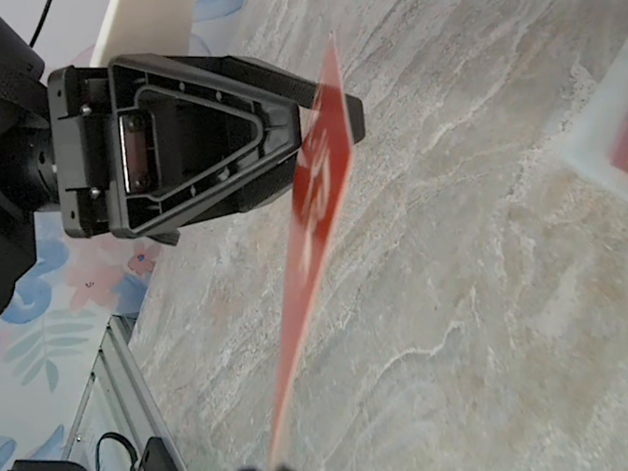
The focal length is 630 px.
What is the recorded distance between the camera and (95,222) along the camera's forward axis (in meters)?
0.250

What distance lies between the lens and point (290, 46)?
0.570 meters

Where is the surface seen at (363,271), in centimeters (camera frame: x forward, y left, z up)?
(43.2, -3.1, -2.0)

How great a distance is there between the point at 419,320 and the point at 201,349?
0.270 m

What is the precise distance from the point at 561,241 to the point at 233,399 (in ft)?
1.008

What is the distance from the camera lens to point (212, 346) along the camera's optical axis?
0.571 meters

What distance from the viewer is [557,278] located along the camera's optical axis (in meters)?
0.319

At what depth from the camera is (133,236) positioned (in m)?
0.247

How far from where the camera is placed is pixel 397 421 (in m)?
0.384

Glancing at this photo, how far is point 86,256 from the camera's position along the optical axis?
2.424 feet

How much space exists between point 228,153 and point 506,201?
16.5 cm

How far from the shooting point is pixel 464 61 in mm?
390

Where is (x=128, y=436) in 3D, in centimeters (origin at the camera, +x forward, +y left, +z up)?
(67.2, 19.5, -18.9)

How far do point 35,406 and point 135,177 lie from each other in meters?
0.637

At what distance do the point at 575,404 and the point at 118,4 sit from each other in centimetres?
26.0

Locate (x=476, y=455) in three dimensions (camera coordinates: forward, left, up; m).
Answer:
(0.340, -0.080, -0.101)

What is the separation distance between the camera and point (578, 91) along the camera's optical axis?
324mm
